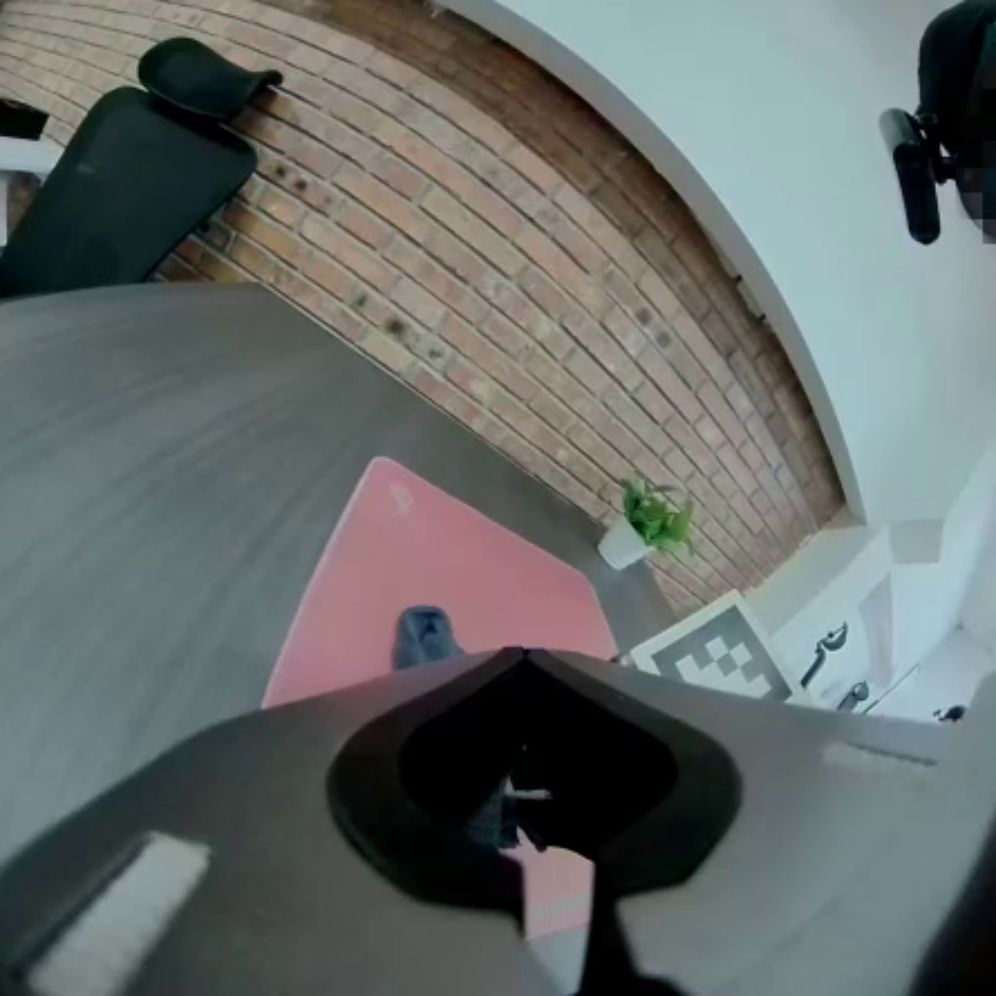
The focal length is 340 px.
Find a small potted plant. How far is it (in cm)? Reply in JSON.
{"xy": [654, 524], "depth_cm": 70.5}
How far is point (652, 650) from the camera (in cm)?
13.7
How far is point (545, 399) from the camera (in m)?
0.73
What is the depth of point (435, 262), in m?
0.57
